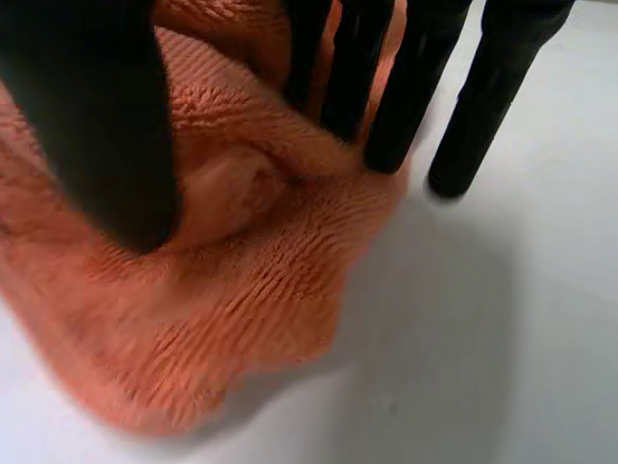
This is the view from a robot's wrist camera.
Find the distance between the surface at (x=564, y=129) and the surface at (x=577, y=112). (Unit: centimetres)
Estimated: 2.7 centimetres.

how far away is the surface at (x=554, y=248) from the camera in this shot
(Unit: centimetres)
The surface at (x=554, y=248) sits about 18.2 centimetres away.

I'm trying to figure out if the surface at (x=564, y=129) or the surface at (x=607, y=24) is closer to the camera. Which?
That's the surface at (x=564, y=129).

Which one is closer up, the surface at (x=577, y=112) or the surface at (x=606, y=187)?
The surface at (x=606, y=187) sits closer.

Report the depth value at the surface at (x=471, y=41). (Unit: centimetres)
Roughly 36.1 centimetres.

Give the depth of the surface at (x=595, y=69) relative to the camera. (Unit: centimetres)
32.1 centimetres, roughly.

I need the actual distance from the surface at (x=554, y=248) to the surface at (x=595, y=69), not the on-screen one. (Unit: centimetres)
Straight line: 21.5 centimetres.

